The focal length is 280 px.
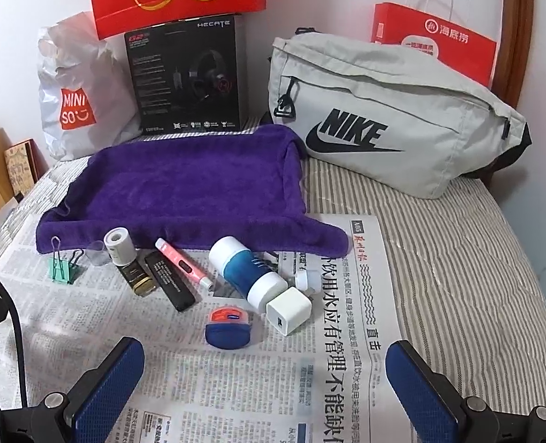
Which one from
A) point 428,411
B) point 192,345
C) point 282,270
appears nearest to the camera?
point 428,411

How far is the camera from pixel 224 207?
13.72 inches

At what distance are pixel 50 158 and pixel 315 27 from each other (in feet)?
2.758

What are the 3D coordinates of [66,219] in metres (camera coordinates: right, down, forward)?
(-0.285, -0.013, 0.318)

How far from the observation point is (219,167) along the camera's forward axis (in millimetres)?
423

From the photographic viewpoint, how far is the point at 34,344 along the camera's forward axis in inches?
7.64

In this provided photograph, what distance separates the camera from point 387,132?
0.349 m

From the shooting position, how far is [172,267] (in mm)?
273

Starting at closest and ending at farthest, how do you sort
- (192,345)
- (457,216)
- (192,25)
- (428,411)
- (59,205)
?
(428,411), (192,345), (59,205), (457,216), (192,25)

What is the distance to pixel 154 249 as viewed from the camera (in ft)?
0.993

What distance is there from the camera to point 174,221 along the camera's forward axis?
0.927 feet

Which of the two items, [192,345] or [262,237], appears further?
[262,237]

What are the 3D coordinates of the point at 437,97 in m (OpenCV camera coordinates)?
(0.215, -0.172, 0.305)

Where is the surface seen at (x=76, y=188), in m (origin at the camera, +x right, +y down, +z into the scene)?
(-0.296, -0.061, 0.356)

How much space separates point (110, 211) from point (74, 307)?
15.4 centimetres

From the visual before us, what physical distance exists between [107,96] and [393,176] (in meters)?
0.512

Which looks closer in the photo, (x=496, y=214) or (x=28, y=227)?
(x=28, y=227)

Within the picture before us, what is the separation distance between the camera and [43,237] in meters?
0.290

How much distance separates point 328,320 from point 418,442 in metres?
0.138

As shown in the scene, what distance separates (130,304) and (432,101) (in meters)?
0.434

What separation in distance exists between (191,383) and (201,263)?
129 millimetres

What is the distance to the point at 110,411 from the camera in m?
0.065

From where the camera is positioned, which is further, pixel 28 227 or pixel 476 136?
pixel 28 227
